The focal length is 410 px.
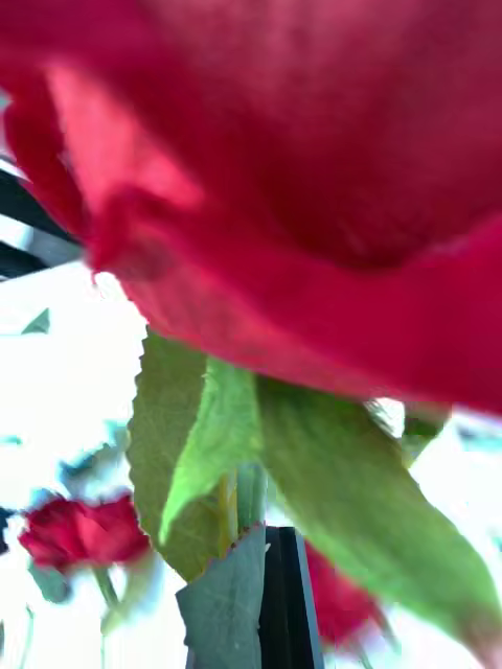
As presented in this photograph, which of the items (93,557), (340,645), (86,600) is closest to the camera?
(340,645)

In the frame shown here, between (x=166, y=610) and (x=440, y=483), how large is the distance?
0.959 ft

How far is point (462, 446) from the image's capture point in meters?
0.285

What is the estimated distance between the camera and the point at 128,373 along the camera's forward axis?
51.0 centimetres

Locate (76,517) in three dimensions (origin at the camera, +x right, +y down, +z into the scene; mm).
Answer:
(-170, 183, 410)

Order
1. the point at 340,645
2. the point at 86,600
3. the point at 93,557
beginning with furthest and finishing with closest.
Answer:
the point at 86,600 → the point at 93,557 → the point at 340,645

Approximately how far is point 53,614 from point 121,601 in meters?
0.130

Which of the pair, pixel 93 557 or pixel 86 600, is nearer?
pixel 93 557

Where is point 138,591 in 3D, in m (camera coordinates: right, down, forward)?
(-0.112, 0.266, 0.425)

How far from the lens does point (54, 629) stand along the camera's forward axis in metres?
0.487

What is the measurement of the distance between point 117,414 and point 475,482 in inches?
15.28

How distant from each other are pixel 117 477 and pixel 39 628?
22.4 cm

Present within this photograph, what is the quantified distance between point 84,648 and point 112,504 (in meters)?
0.186

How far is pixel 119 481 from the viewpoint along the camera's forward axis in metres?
0.478

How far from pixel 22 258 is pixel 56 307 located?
4.869 feet

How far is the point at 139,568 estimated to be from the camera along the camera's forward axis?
1.396 feet

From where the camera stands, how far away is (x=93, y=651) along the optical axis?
0.443m

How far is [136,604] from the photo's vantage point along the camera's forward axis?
42.2cm

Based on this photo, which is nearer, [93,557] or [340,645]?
[340,645]

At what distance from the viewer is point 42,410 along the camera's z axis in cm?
60.6

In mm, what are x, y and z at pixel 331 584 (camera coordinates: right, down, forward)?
(53, 155, 253)

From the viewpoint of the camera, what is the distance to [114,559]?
405 mm

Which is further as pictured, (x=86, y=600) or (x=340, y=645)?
(x=86, y=600)
